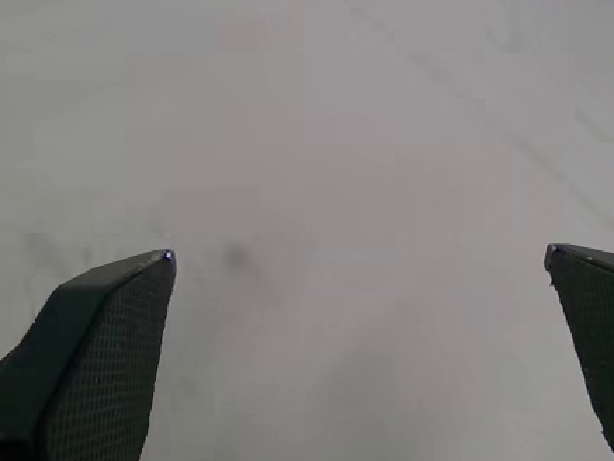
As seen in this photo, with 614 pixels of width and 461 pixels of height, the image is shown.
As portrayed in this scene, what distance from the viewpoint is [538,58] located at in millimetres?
301

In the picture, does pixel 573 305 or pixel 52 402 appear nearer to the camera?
pixel 52 402

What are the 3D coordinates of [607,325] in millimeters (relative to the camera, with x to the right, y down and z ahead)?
(45, 14, 83)

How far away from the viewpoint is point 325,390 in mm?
139

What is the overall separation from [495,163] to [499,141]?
0.056 ft

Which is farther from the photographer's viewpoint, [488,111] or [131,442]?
[488,111]

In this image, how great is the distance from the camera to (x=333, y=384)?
0.461 feet

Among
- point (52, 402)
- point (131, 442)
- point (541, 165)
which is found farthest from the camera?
point (541, 165)

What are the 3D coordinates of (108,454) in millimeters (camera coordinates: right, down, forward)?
(-25, 28, 71)

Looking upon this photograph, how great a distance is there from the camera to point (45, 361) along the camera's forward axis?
0.062 m

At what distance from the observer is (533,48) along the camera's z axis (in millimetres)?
306

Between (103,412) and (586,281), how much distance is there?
75 millimetres

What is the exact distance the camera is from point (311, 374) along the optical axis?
14.0cm

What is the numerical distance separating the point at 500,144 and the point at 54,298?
213 millimetres

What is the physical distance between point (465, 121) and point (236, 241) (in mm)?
131

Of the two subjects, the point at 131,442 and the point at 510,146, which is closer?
the point at 131,442

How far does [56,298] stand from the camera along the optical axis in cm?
7.1

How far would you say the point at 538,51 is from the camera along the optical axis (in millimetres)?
306

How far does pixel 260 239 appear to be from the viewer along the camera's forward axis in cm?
16.8

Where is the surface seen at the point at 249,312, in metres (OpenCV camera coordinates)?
(-0.015, 0.022, 0.148)

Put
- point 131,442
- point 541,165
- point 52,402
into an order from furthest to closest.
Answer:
1. point 541,165
2. point 131,442
3. point 52,402

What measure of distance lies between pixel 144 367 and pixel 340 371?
0.228 ft
